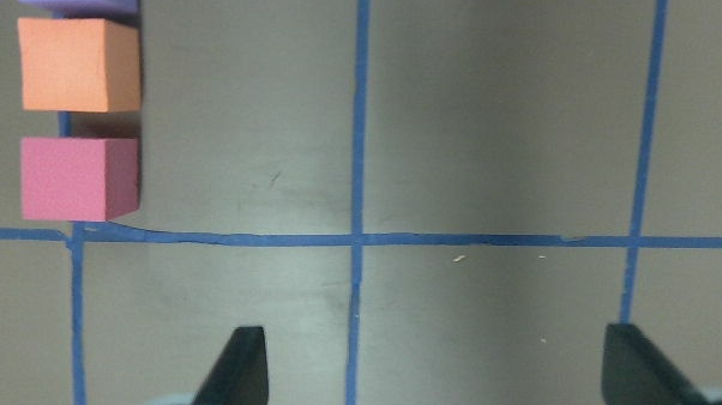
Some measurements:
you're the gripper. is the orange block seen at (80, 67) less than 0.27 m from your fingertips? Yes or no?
No.

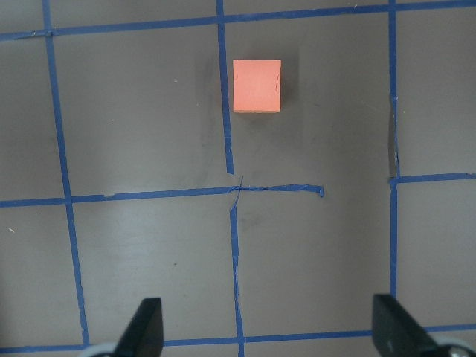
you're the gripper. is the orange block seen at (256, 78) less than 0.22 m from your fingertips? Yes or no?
No.

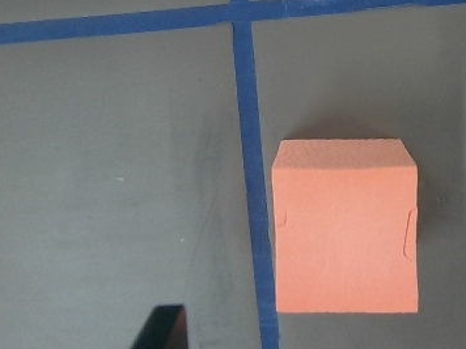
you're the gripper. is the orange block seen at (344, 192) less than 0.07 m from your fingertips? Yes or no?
No.

